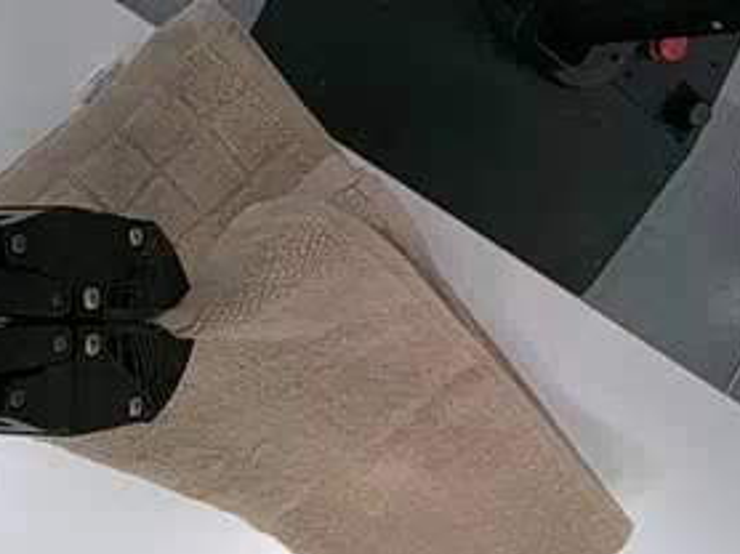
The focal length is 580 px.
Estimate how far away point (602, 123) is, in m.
0.795
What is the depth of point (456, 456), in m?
0.339
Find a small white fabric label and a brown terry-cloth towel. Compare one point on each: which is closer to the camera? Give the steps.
Small white fabric label: at (97, 81), depth ~ 25.4 cm
Brown terry-cloth towel: at (400, 427), depth ~ 32.4 cm
Compare the depths: 25.4 < 32.4
Closer: small white fabric label
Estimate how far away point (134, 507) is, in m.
0.339
